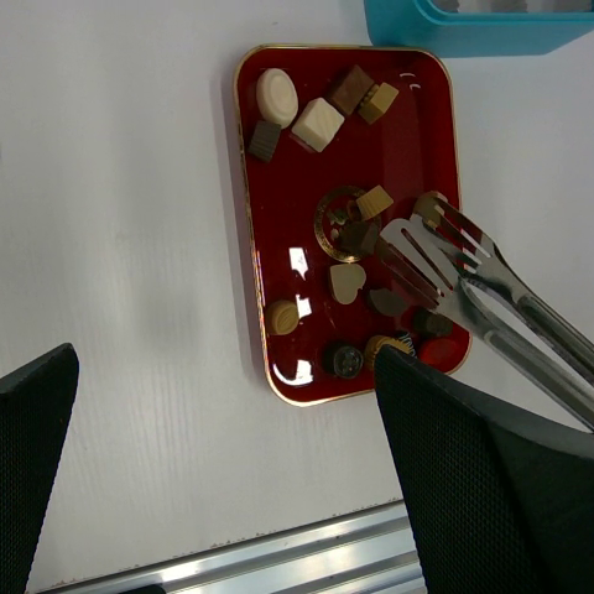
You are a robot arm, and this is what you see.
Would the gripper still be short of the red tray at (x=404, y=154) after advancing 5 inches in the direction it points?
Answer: yes
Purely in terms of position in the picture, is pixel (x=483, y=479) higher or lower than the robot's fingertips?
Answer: lower
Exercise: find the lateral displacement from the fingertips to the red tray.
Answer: right 5.1 inches
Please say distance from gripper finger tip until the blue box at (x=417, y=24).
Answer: 11.3 inches
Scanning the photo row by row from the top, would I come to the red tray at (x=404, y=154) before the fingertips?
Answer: yes
